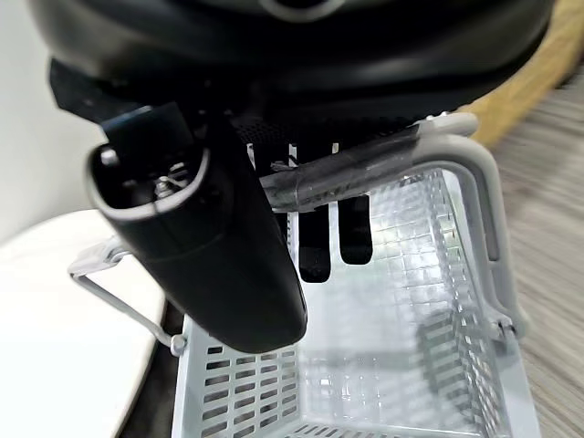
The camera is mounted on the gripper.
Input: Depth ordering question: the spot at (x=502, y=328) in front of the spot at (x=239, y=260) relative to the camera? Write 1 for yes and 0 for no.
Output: 0
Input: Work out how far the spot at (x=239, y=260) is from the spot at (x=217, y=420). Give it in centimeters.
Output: 26.7 centimetres
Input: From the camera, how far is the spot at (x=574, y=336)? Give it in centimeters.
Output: 56.7 centimetres
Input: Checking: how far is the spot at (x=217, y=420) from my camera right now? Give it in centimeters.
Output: 25.8 centimetres
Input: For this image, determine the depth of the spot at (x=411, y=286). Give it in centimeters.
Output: 39.5 centimetres
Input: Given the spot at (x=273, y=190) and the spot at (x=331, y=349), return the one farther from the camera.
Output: the spot at (x=331, y=349)
